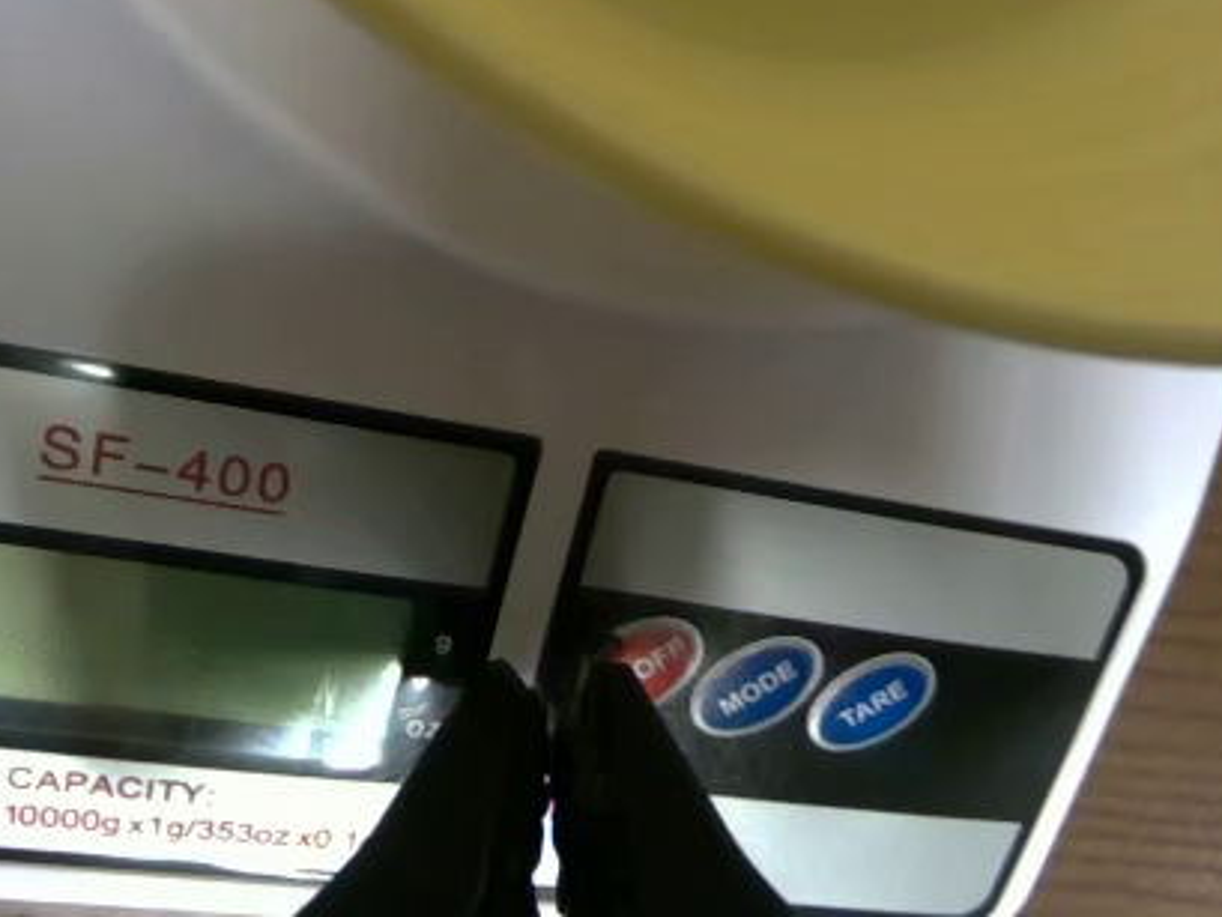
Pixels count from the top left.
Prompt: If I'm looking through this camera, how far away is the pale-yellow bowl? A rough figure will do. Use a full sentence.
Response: The z-distance from the camera to the pale-yellow bowl is 9 centimeters.

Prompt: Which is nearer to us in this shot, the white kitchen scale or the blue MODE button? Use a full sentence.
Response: Measured from the camera, the closer of the white kitchen scale and the blue MODE button is the white kitchen scale.

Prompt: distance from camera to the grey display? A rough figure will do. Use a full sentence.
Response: Seen from the camera, the grey display lies at a depth of 9 centimeters.

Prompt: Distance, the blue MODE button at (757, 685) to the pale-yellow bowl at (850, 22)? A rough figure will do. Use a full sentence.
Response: The estimated distance from the pale-yellow bowl to the blue MODE button is 7 centimeters.

